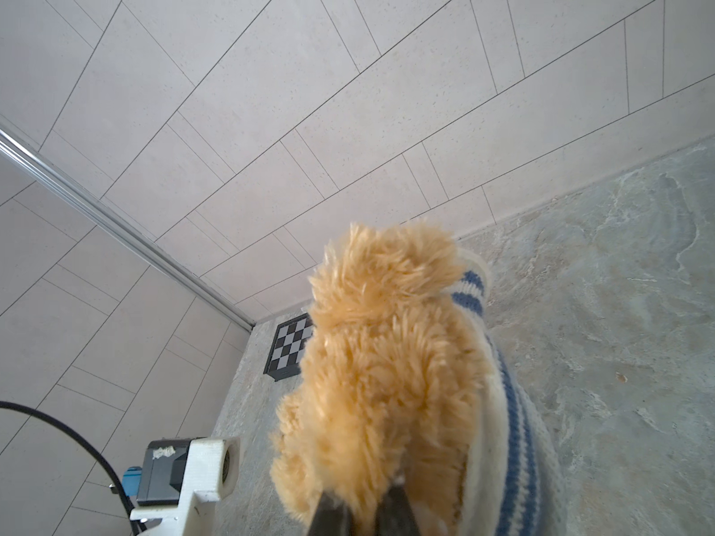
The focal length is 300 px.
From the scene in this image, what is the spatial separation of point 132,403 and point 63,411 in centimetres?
11.2

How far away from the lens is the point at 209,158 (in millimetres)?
595

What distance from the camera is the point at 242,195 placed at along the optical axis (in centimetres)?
64.2

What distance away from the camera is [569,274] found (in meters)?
0.429

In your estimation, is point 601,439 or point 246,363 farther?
point 246,363

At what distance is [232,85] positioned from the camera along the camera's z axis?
0.508 meters

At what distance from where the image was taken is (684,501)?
243mm

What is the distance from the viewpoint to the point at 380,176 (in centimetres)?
57.4

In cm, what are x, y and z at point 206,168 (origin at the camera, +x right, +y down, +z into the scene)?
(-30.1, -18.3, 61.2)

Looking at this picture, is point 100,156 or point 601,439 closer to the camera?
point 601,439

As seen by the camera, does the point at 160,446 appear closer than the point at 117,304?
Yes

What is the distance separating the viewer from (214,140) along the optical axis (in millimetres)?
571

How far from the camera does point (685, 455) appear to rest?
26.0 centimetres

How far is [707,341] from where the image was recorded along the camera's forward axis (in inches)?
11.89

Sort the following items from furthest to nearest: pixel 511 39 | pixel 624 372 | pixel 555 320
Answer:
pixel 511 39, pixel 555 320, pixel 624 372

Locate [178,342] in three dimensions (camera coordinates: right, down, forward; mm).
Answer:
(-458, 181, 760)

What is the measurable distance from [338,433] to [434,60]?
0.505 metres

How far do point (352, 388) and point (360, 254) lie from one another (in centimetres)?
4.2

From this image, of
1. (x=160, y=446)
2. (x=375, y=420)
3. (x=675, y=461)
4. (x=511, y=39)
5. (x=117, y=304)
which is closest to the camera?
(x=375, y=420)

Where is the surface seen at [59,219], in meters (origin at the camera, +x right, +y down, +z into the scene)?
(-0.641, -0.097, 0.654)

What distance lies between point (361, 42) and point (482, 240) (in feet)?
1.186

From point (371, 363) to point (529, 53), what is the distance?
20.19 inches

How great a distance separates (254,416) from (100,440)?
0.299 metres
